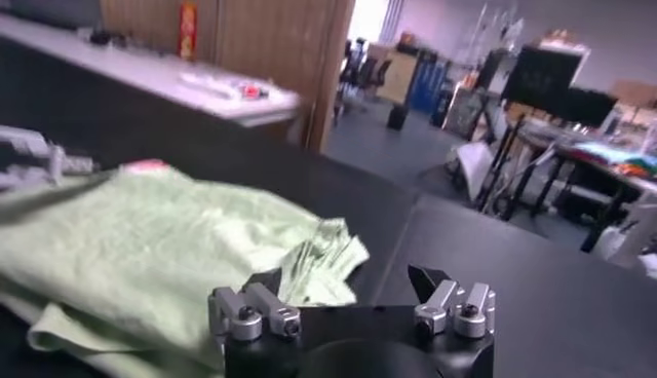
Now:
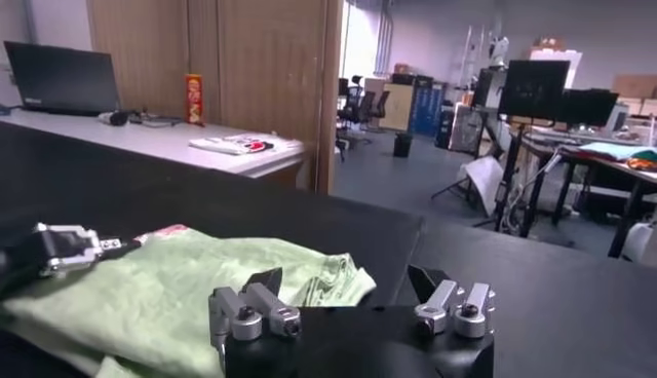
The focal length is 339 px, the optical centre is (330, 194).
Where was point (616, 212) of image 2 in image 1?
[591, 213]
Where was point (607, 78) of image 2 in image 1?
[609, 82]
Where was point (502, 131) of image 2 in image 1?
[499, 119]
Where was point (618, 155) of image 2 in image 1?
[611, 159]
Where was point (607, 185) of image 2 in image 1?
[589, 186]
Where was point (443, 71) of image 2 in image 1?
[450, 48]
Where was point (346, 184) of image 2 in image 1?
[337, 148]
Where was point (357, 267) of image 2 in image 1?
[351, 235]
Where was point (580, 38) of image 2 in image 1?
[592, 35]
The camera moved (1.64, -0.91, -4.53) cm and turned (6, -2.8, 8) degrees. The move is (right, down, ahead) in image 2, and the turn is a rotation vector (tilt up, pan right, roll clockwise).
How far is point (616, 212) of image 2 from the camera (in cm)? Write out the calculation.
In image 1: (591, 213)
Lens distortion: small
Without the rotation = (591, 213) rotated by (-6, 2.8, -8) degrees = (623, 211)
Disparity in x = 623 - 616 = 7 px, too small to triangulate
Depth by eye ≈ 328.4 cm
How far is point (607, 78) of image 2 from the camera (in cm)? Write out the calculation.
In image 1: (609, 82)
Lens distortion: small
Without the rotation = (609, 82) rotated by (-6, 2.8, -8) degrees = (611, 78)
Disparity in x = 611 - 607 = 4 px, too small to triangulate
Depth by eye ≈ 577.4 cm
